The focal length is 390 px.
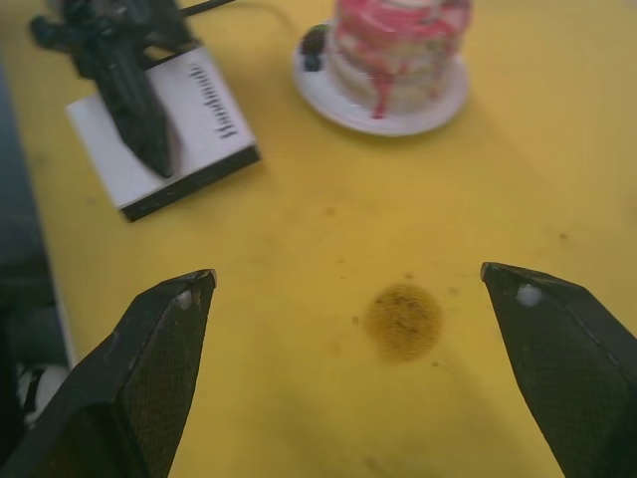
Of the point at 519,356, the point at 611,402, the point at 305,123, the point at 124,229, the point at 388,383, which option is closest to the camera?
the point at 611,402

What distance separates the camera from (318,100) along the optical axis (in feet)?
0.82

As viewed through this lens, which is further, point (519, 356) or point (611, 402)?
point (519, 356)

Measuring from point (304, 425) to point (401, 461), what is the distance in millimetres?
45

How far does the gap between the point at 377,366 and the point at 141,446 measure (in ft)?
0.46

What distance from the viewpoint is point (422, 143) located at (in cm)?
25.4

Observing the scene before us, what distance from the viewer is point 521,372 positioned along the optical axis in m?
0.08

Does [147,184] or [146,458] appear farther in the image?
[147,184]

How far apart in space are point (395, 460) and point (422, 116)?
194mm

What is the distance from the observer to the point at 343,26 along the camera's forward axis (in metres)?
0.22

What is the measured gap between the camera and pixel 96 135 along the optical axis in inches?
8.26

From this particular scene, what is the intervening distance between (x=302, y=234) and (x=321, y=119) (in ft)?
0.29

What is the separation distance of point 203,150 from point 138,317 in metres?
0.16

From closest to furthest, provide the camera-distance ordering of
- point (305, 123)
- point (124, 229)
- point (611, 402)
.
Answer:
point (611, 402) < point (124, 229) < point (305, 123)

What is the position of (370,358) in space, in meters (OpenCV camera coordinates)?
(0.026, 0.059, 0.189)

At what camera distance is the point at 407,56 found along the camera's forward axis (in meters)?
0.21

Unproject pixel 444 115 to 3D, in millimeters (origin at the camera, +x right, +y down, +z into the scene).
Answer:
(82, -79, 247)

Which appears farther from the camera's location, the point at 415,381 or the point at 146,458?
the point at 415,381

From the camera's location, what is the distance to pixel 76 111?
21.1 centimetres

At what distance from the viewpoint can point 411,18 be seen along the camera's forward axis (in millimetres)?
203

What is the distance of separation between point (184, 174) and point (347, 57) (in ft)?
0.39

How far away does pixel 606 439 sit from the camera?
0.06 metres

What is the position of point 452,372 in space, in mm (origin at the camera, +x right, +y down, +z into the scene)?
(66, 65, 187)
